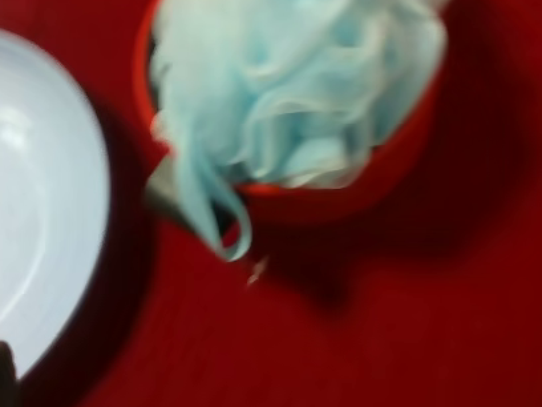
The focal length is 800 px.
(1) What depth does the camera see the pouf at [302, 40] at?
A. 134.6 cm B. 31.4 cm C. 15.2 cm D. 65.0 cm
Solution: B. 31.4 cm
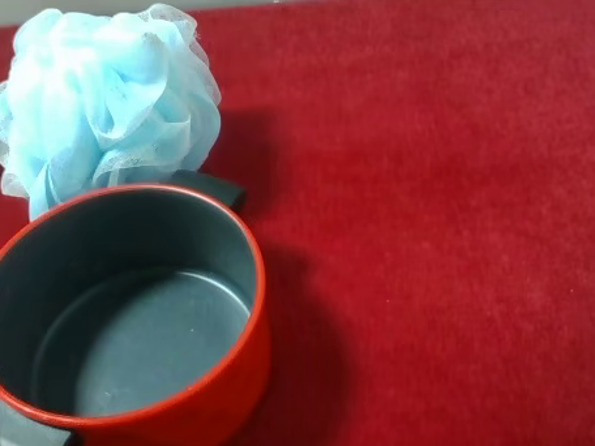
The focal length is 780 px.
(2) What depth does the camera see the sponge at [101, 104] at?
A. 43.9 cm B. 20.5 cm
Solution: A. 43.9 cm
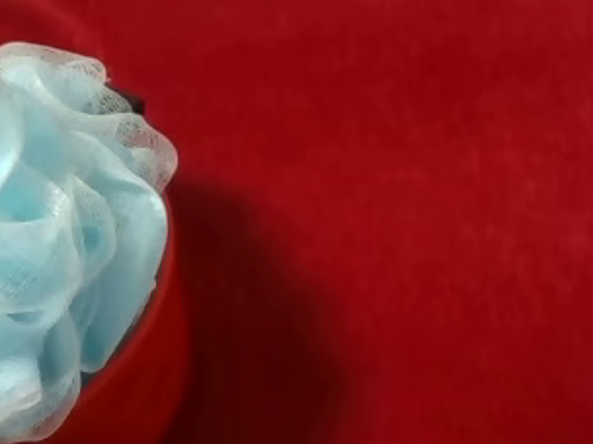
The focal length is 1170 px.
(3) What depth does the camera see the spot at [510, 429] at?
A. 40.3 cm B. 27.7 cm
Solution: A. 40.3 cm
